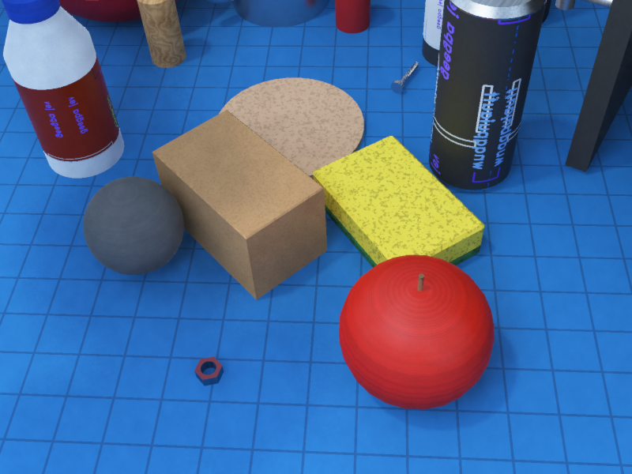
**If you measured from the camera, how much farther would the coaster near (302, 119) be than the box near (244, 201)? (in centimeters)**
11.9

**What's the camera depth reading for the ball near (133, 225)? (in centimeters)**
41.6

**Along the viewing direction, how far away is point (397, 366)? (in centimeters)**
34.8

**depth of the bolt near (400, 84)
(in centimeters)**
54.7

**Tell me which of point (137, 13) and point (333, 468) is more distant from the lens.**
point (137, 13)

